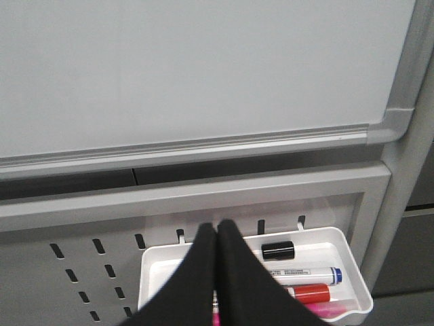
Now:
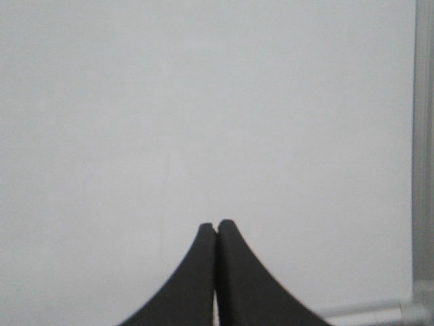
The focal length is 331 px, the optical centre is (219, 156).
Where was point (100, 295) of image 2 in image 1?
[43, 130]
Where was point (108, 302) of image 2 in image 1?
[54, 139]
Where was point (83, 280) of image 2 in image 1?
[20, 113]
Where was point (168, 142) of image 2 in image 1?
out of view
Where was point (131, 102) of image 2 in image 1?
out of view
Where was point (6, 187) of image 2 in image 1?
out of view
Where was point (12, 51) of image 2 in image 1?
out of view
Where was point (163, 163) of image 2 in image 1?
out of view
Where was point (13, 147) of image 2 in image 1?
out of view
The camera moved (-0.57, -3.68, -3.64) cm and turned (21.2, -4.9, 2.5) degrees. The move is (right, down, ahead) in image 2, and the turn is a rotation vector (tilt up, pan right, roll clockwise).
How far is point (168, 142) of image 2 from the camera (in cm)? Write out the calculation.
In image 1: out of view, so can't triangulate
Estimated depth ≈ 24.0 cm
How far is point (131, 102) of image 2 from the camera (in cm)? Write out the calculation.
In image 1: out of view, so can't triangulate
Estimated depth ≈ 23.2 cm
